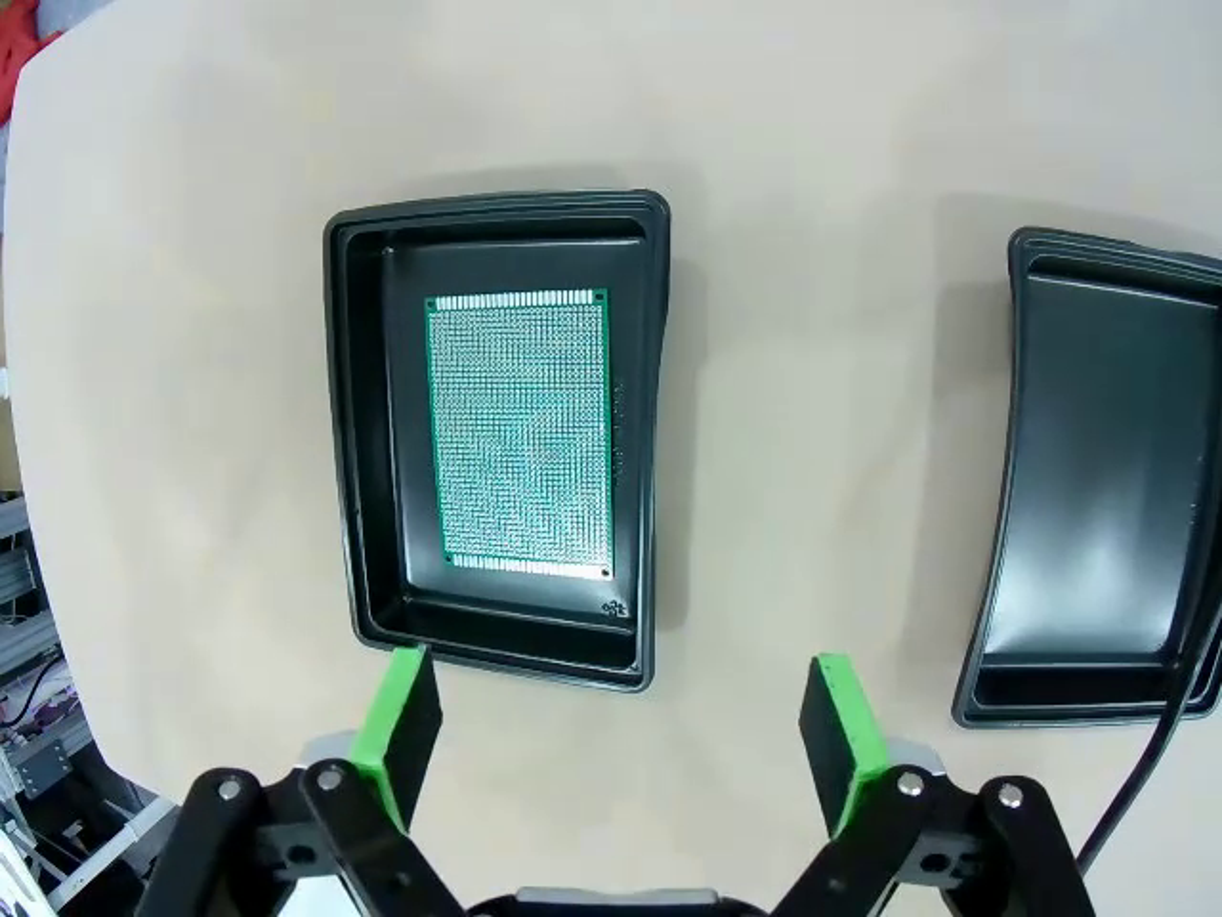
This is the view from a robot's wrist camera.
Q1. Looking at this picture, how long is the BCB? Roughly is fine. Write numbers in words.
A1. twelve centimetres

Q2. What distance is the bare tray from the camera at? Roughly is fine. Write numbers in words.
A2. twenty-three centimetres

